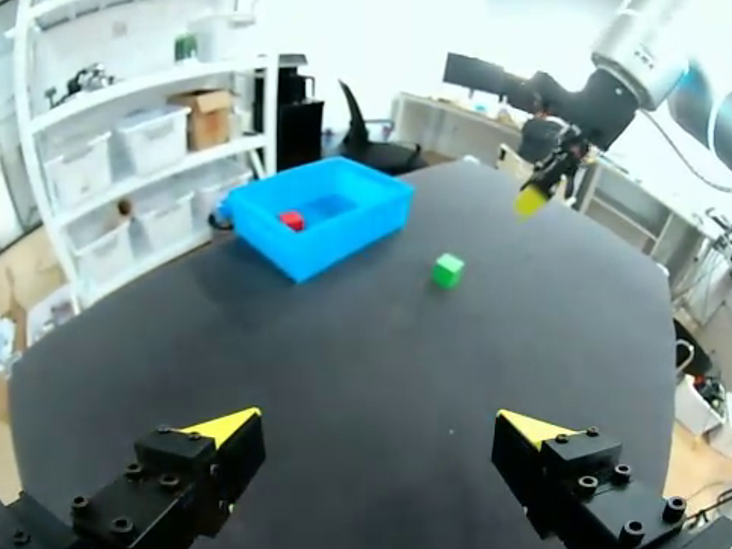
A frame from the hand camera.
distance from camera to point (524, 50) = 2266mm.
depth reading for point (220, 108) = 1162mm.
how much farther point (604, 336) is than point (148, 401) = 134mm.
